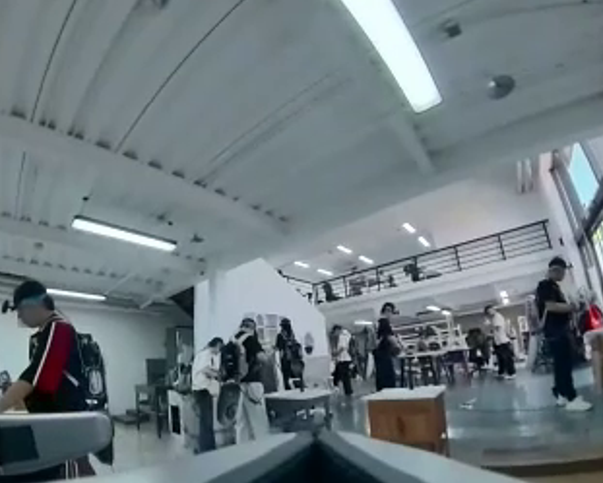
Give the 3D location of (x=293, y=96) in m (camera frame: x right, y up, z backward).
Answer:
(-0.061, 1.033, -2.025)

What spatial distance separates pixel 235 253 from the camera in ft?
13.782

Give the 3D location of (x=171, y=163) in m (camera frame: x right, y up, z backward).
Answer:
(-1.152, 0.712, -2.529)

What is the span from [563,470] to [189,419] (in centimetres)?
396.1

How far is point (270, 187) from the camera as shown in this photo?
119.50 inches

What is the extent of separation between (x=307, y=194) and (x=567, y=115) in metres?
2.620

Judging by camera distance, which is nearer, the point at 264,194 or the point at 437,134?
the point at 437,134

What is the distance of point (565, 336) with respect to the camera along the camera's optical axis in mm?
2230

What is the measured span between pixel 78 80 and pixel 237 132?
118.7cm

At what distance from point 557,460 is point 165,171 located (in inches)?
152.49

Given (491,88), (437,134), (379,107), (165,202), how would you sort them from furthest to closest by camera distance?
1. (165,202)
2. (437,134)
3. (379,107)
4. (491,88)

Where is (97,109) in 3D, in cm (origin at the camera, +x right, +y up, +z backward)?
(-144.2, 98.3, -184.3)

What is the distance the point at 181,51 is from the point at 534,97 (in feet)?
8.531

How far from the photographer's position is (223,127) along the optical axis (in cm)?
222.1

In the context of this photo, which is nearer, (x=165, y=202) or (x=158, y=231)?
(x=165, y=202)

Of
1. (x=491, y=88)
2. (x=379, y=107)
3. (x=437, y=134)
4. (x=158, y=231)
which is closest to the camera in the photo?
(x=491, y=88)

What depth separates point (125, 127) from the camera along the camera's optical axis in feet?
6.717

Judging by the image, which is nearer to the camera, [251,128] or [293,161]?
[251,128]

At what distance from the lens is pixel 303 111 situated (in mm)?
2164

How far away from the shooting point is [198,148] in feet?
7.882

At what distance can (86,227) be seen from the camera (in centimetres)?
268.5

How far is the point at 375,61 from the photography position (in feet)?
5.865

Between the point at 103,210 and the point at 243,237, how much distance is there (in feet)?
5.844
